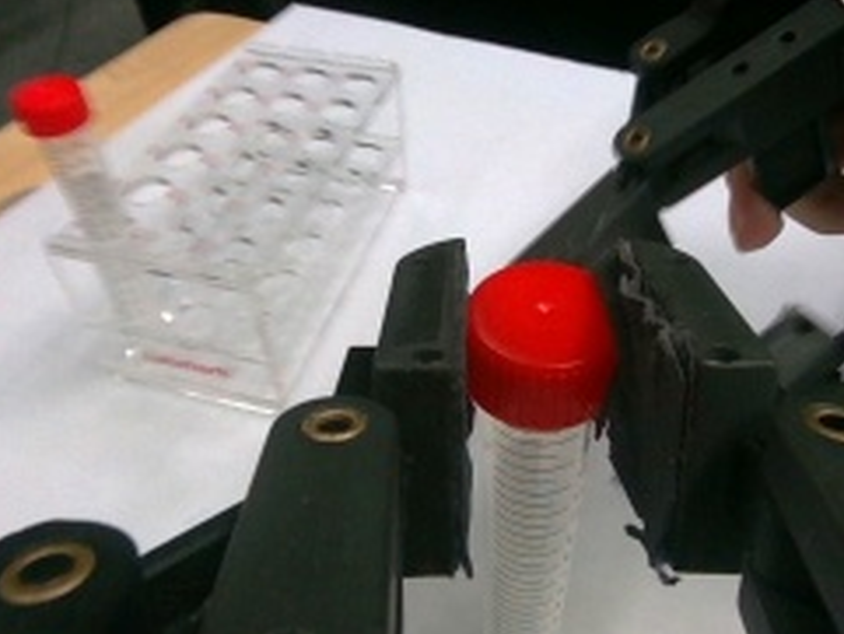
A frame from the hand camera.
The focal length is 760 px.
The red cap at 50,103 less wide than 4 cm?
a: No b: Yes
b
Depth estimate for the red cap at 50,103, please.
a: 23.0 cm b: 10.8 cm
a
